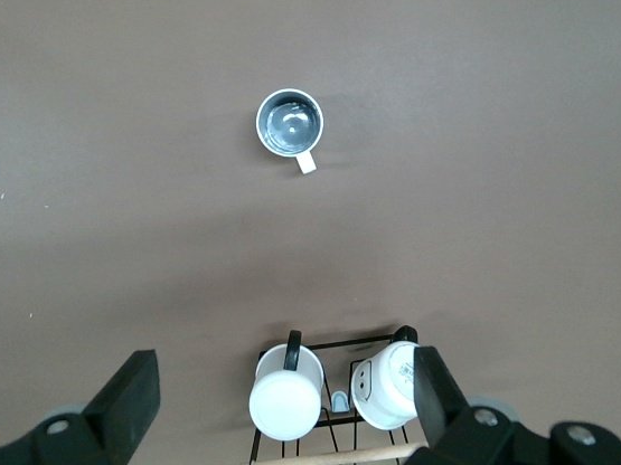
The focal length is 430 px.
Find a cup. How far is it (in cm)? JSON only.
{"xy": [285, 397], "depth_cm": 51.5}
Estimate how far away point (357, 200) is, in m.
0.634
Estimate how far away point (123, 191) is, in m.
0.630
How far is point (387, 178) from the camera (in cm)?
63.0
